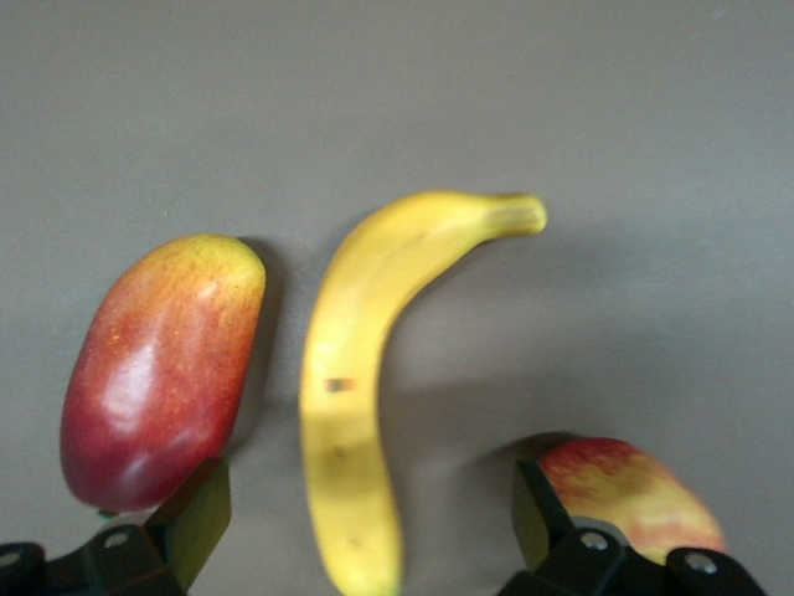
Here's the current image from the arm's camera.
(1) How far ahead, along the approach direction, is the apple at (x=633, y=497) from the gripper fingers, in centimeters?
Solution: Approx. 0.7 cm
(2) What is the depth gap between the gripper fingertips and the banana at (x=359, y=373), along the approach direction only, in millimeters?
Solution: Approx. 32 mm
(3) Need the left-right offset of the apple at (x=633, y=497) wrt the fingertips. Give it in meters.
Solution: 0.094 m right
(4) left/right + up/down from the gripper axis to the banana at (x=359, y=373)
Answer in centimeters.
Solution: 0.7 cm left; 3.1 cm up
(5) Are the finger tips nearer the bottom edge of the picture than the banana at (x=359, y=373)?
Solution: Yes
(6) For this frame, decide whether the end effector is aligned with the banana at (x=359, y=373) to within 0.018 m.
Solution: No
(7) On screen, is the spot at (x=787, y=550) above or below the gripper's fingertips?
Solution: Below
